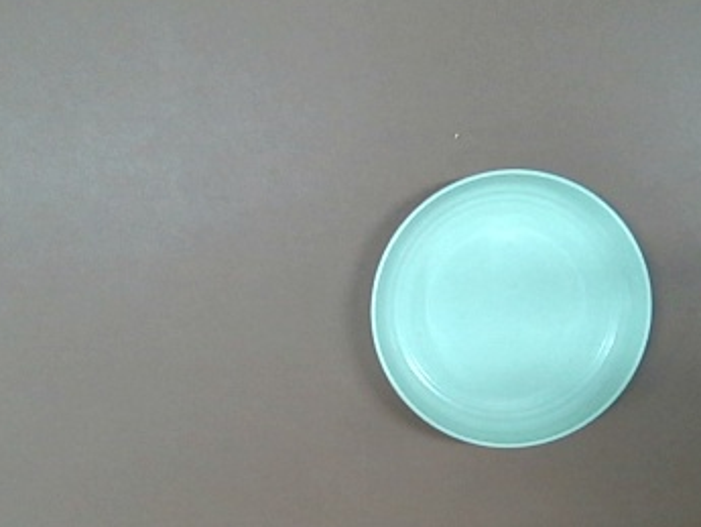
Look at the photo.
**Question:** For my lab report, what is the width of the pale green plate? Give it in cm.
**Answer:** 18.4 cm.

**Question:** what is distance of the pale green plate to the camera
Give it in cm.
**Answer:** 53.8 cm.

